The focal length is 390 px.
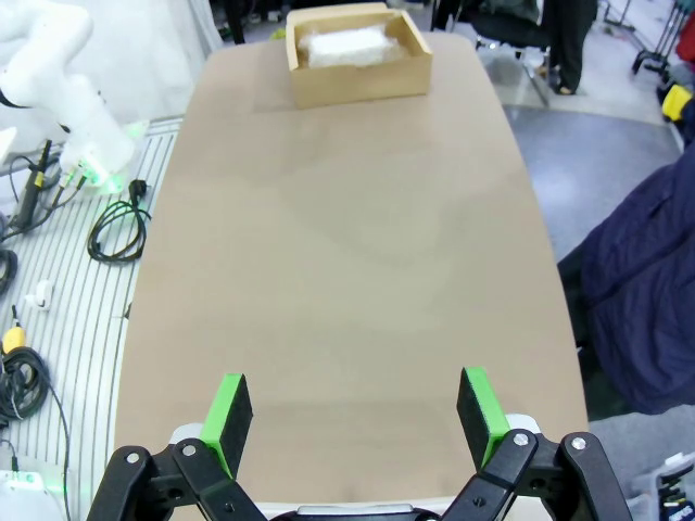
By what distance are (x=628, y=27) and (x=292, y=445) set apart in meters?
4.302

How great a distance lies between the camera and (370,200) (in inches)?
22.14

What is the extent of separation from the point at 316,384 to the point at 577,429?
322 mm

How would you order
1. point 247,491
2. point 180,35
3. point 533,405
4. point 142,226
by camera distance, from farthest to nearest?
point 180,35
point 142,226
point 533,405
point 247,491

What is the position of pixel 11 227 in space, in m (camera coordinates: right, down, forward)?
(-0.831, -0.102, 0.720)

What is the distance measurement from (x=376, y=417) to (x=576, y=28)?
7.924 feet

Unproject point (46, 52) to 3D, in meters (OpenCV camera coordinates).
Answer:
(-0.543, -0.390, 0.482)

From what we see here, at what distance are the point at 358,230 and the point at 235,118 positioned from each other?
339 mm

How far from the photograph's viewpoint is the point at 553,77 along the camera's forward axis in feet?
6.724

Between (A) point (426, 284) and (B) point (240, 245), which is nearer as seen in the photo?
(A) point (426, 284)

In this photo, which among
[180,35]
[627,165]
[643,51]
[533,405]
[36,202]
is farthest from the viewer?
[643,51]

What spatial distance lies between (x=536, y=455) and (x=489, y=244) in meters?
0.458

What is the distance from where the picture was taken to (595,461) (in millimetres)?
78

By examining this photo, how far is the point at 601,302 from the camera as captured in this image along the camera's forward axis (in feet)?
2.007

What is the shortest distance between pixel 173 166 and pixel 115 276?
0.816 ft

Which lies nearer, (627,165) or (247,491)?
(247,491)

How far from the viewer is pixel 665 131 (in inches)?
75.14

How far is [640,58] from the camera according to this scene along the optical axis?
2.121 metres

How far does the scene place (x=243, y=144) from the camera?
63.2 centimetres

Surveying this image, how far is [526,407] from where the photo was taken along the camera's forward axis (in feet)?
1.356

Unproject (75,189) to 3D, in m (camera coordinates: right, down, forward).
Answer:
(-0.640, -0.187, 0.764)

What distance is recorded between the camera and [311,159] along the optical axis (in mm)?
606
